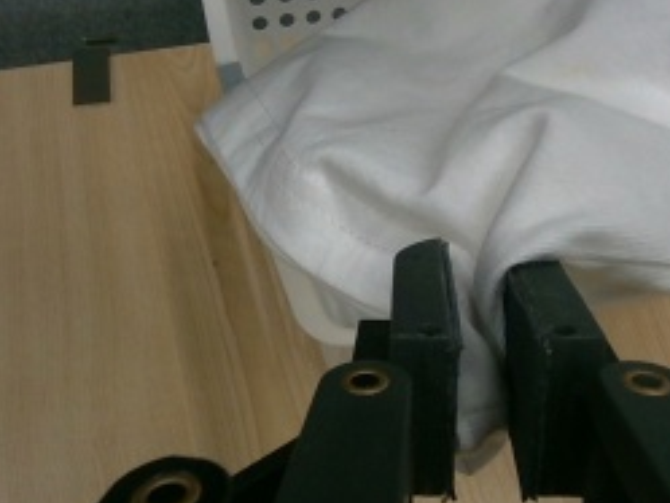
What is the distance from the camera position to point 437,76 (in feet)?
0.444

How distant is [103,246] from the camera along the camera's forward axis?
31.6cm

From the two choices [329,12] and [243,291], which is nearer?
[243,291]

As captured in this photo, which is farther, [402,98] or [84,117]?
[84,117]

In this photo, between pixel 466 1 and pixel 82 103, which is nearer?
pixel 466 1

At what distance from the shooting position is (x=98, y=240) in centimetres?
31.8

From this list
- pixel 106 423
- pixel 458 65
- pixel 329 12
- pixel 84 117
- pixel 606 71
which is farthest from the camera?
pixel 84 117

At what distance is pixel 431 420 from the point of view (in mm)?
77

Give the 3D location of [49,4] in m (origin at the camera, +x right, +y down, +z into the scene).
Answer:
(-0.585, -0.517, 1.307)

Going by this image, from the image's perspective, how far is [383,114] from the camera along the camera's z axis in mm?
127

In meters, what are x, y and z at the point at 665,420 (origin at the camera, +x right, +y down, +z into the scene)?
(0.035, 0.018, 0.058)

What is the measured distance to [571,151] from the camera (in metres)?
0.100

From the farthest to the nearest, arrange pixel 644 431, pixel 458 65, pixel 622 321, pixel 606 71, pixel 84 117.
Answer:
1. pixel 84 117
2. pixel 622 321
3. pixel 458 65
4. pixel 606 71
5. pixel 644 431

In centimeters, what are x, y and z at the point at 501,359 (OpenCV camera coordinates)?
(2.7, 1.7, 9.0)

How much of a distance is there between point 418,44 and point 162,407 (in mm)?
202

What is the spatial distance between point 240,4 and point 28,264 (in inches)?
6.64

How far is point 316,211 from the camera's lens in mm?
118

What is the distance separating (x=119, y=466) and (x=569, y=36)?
9.57 inches

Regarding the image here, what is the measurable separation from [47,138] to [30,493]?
0.190m

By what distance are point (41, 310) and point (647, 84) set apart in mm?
281

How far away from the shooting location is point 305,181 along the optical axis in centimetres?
11.8

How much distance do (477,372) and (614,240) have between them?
33mm

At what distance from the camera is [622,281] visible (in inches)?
4.08
